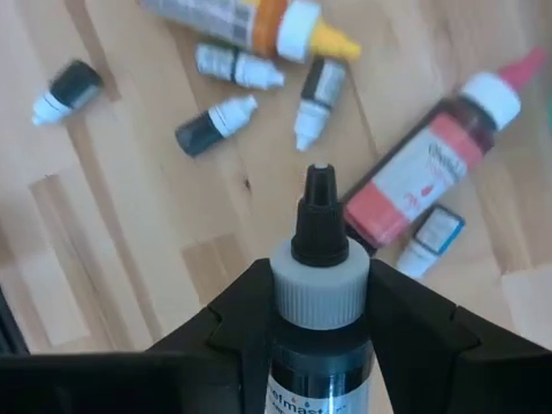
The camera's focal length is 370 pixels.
To center the white cap at (484, 90) on the tool axis, the gripper moves 83 mm to the right and 47 mm up.
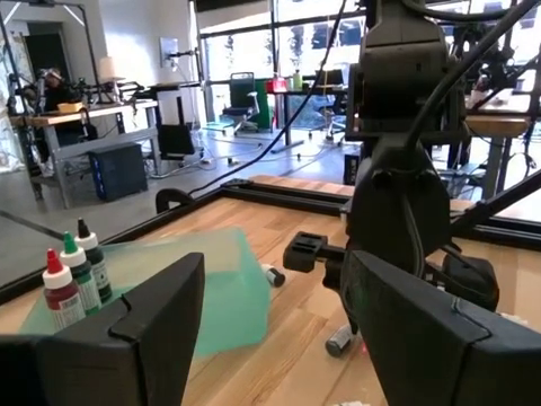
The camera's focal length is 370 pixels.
To center the red-capped food coloring bottle at (64, 302) on the tool axis, the gripper moves 206 mm to the left and 175 mm down.
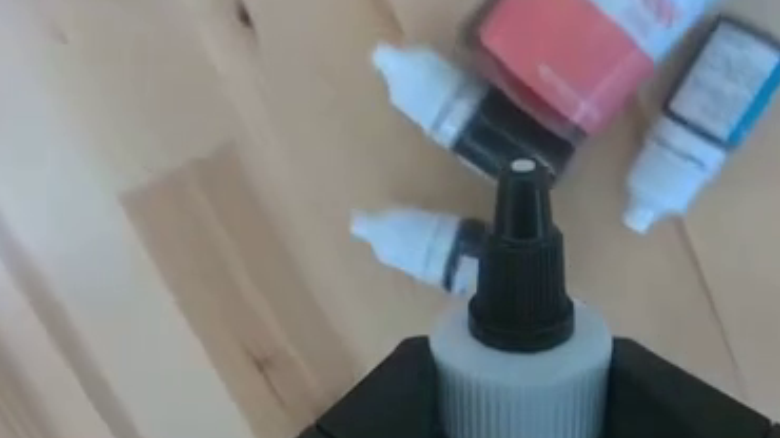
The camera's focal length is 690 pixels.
To center the white cap at (439, 93) on the tool axis, the gripper moves 14 mm to the left and 35 mm up.
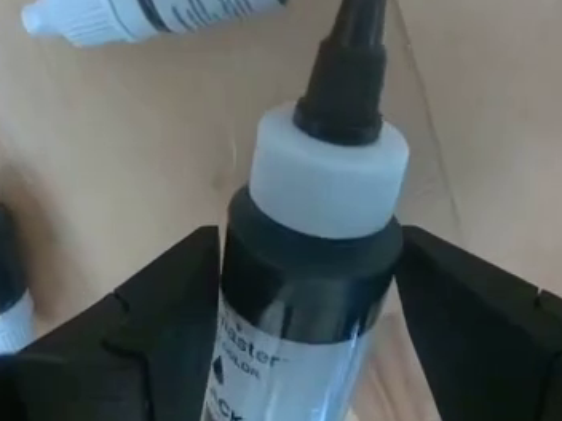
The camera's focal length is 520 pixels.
To center the white cap at (88, 10) on the tool axis, the gripper moves 39 mm to the left and 48 mm up.
